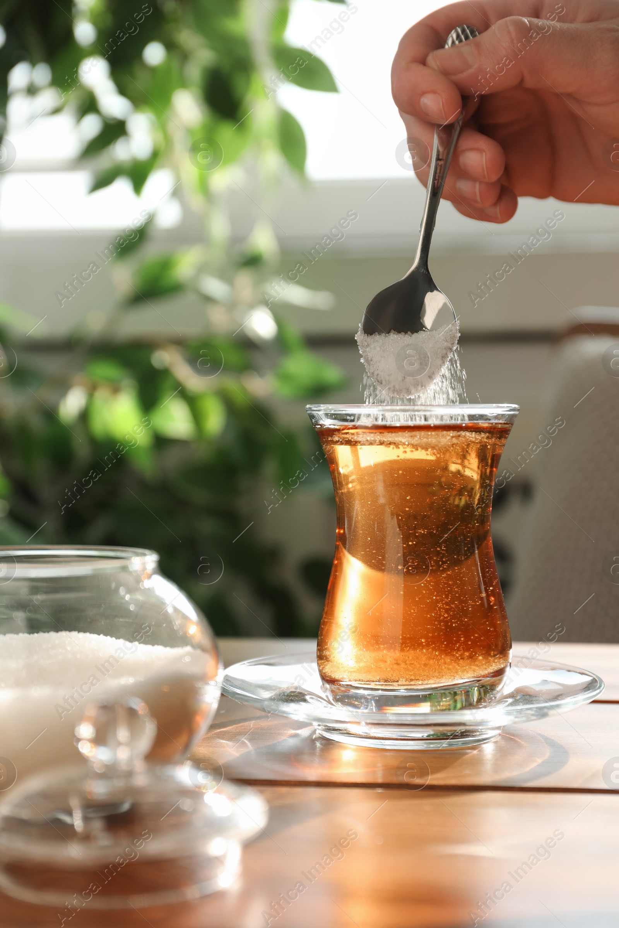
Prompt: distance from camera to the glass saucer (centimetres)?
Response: 38.8 centimeters

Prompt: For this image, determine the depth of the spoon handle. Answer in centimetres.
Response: 47.5 centimeters

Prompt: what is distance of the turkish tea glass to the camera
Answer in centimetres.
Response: 40.8 centimeters

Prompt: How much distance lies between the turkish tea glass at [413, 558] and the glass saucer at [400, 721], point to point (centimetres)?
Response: 4.6 centimeters

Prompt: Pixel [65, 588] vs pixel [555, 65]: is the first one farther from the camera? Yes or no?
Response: no

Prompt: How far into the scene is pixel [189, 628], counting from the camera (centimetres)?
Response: 36.4 centimeters

